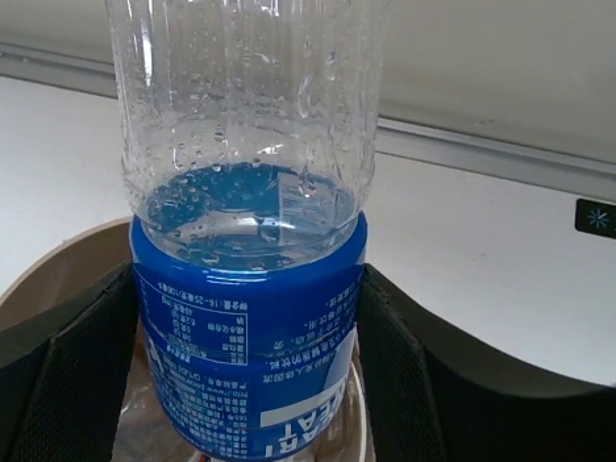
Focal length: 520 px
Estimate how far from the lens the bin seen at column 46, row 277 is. Roughly 24.5 cm.
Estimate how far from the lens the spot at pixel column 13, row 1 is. Roughly 49.7 cm.
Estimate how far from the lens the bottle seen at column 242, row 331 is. Roughly 12.0 cm.
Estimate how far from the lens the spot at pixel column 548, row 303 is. Roughly 48.0 cm.
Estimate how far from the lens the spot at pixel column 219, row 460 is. Roughly 15.3 cm.
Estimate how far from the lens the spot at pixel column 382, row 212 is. Roughly 50.8 cm.
